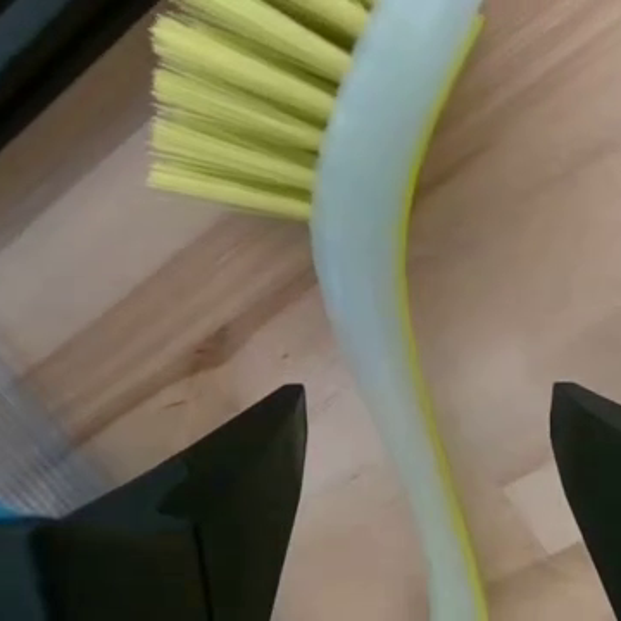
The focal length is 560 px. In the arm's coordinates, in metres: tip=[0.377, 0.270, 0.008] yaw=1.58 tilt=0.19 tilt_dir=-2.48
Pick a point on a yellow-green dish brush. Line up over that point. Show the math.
Yellow-green dish brush: pixel (364, 259)
Going straight down, the gripper lands at: (435, 397)
Offset right in the picture ≈ -0.012 m
Offset up in the picture ≈ 0.031 m
Picture right, in the arm's axes = (cos(yaw), sin(yaw)) = (cos(1.58), sin(1.58)) = (-0.009, 1.000)
Picture up, in the arm's axes = (-sin(yaw), cos(yaw)) = (-1.000, -0.009)
Move = offset right × picture right + offset up × picture up = -0.012 × (-0.009, 1.000) + 0.031 × (-1.000, -0.009) = (-0.031, -0.012) m
Goal = tip + move = (0.377, 0.270) + (-0.031, -0.012) = (0.346, 0.258) m
Length of the move = √((-0.031)² + (-0.012)²) = 0.033 m
Lined up before moving (within 0.02 m)? 0.033 ≥ 0.02, so no
